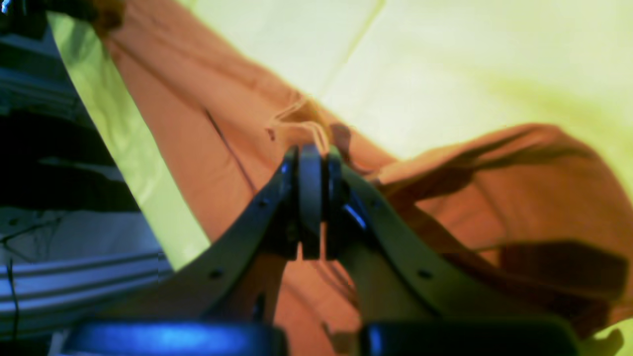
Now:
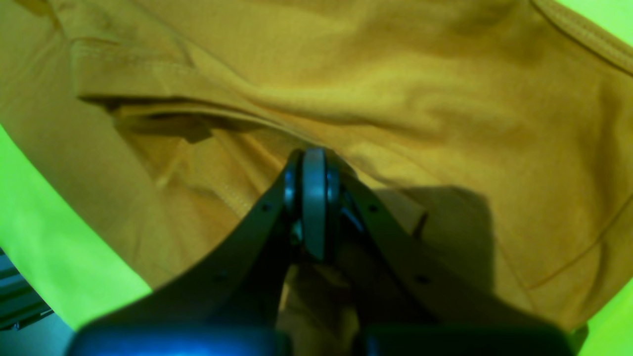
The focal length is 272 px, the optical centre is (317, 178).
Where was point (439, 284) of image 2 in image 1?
on the gripper
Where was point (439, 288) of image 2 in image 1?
on the gripper
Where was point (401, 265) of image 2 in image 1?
on the gripper
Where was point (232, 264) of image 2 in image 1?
on the gripper
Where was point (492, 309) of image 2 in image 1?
on the gripper
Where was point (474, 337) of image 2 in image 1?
on the gripper
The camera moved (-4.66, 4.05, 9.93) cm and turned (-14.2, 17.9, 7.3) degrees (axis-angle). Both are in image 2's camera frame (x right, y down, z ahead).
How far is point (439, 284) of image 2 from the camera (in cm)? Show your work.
In image 1: it moves with the camera, so can't triangulate
Estimated depth ≈ 5.6 cm
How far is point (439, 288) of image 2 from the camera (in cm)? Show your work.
In image 1: it moves with the camera, so can't triangulate
Estimated depth ≈ 5.5 cm
